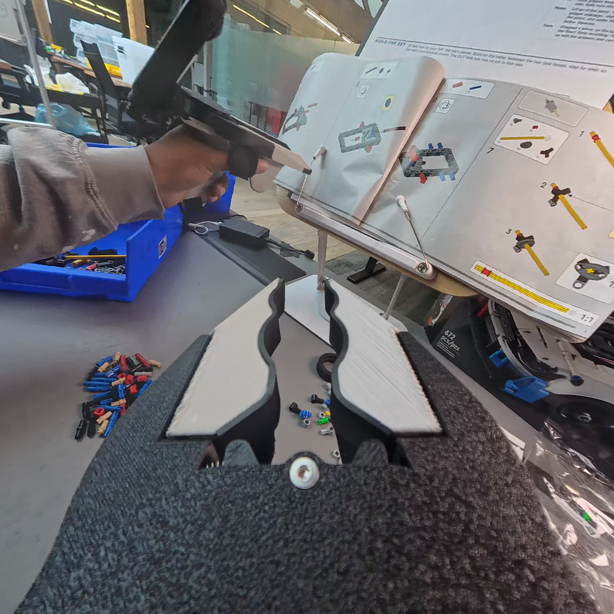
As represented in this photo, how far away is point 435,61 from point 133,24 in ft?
19.619

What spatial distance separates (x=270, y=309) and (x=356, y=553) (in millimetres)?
80

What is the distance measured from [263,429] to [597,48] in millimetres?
445

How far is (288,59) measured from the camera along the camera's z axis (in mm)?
4043

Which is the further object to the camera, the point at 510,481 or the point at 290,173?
the point at 290,173

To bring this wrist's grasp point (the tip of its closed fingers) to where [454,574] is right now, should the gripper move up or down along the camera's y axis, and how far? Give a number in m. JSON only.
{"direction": "down", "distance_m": 0.056}

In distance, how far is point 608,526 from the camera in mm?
259

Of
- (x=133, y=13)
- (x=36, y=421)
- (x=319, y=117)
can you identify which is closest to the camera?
(x=36, y=421)

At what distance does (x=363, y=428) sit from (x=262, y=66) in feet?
19.746

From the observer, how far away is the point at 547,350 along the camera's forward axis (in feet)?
1.076

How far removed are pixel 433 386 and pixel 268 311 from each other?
0.065 metres

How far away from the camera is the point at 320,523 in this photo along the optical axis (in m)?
0.045

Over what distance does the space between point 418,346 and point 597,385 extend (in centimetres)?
37.3

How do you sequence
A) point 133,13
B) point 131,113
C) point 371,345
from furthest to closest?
point 133,13, point 131,113, point 371,345

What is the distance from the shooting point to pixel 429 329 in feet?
1.569

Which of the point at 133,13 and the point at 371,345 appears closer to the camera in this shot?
the point at 371,345

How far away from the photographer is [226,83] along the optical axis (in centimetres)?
498.0

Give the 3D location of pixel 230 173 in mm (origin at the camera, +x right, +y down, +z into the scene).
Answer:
(-90, -157, 303)

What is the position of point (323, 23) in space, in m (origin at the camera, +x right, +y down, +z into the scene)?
(0.230, -4.048, 3.674)

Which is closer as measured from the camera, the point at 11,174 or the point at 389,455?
the point at 389,455

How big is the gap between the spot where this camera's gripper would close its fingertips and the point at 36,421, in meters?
0.281

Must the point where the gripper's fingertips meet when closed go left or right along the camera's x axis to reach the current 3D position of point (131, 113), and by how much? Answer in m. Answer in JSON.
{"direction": "left", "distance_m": 0.175}

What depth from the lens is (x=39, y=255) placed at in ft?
0.790

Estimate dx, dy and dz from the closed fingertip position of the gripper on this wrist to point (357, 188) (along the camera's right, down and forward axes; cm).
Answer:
(6.5, -13.9, 18.2)

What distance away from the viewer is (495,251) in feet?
0.886

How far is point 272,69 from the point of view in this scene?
4.283 m

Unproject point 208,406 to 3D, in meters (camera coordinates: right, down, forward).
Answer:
(-0.026, 0.027, 0.068)
